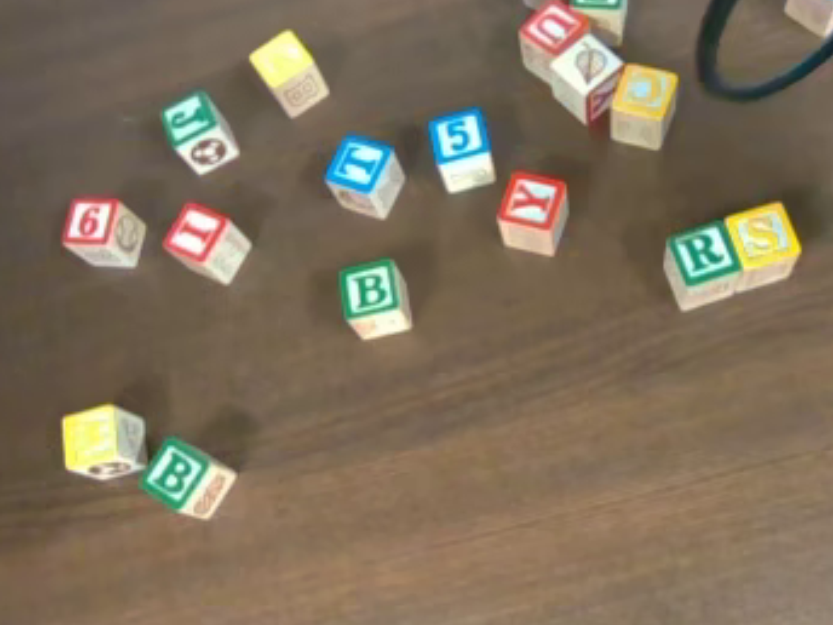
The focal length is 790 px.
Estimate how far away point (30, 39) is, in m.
0.54
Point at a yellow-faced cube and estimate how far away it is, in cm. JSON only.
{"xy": [105, 432], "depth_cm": 41.5}
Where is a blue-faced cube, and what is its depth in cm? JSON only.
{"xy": [362, 170], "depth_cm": 43.7}
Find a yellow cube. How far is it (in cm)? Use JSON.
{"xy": [282, 59], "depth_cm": 46.4}
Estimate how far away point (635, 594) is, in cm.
39.0
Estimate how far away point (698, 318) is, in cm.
42.2
